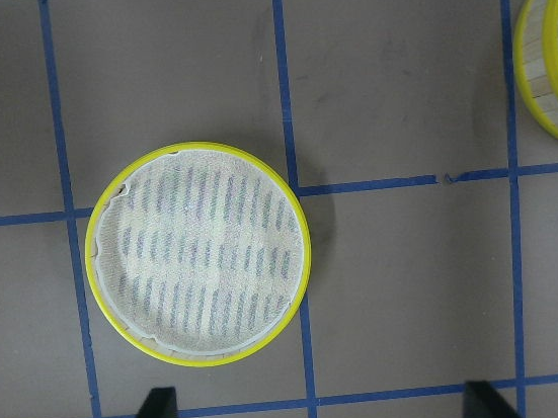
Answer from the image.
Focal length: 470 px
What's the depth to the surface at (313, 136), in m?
It's about 0.502 m away.
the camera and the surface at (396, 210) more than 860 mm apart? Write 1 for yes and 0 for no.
0
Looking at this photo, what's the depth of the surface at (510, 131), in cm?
Looks like 50.2 cm.
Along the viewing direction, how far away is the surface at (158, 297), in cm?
About 49.4 cm from the camera.
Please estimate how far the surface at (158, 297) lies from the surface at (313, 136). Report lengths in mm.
Looks like 237 mm.
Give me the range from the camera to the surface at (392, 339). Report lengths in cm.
Roughly 52.2 cm from the viewpoint.
